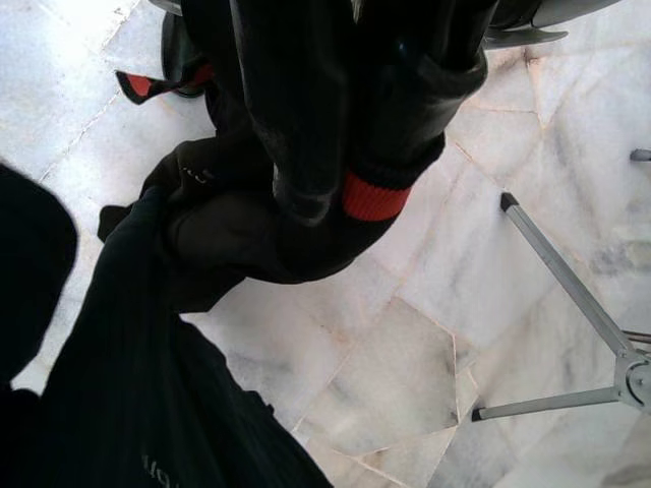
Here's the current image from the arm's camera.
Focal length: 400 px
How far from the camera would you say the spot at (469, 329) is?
about 82.3cm
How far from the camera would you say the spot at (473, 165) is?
about 76.1cm
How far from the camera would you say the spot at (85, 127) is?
about 53.5cm
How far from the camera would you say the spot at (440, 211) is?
about 75.2cm
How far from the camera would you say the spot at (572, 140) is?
about 83.7cm
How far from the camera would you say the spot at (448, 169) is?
about 74.3cm
